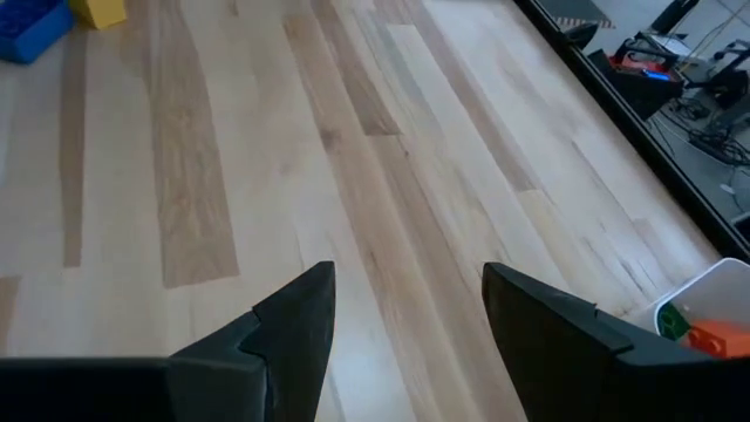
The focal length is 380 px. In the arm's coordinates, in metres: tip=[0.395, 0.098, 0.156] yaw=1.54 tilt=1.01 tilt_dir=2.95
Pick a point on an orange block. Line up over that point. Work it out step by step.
Orange block: pixel (717, 338)
Going straight down, the gripper lands at: (333, 392)
Error right in the picture ≈ 0.287 m
Error up in the picture ≈ 0.045 m
Picture right, in the arm's axes = (cos(yaw), sin(yaw)) = (cos(1.54), sin(1.54)) = (0.031, 1.000)
Picture up, in the arm's axes = (-sin(yaw), cos(yaw)) = (-1.000, 0.031)
Move = error right · picture right + error up · picture up = 0.287 · (0.031, 1.000) + 0.045 · (-1.000, 0.031) = (-0.036, 0.288) m
Goal = tip + move = (0.395, 0.098) + (-0.036, 0.288) = (0.359, 0.386) m
Length of the move = √((-0.036)² + 0.288²) = 0.290 m
Lined up before moving (within 0.02 m)? 0.290 ≥ 0.02, so no
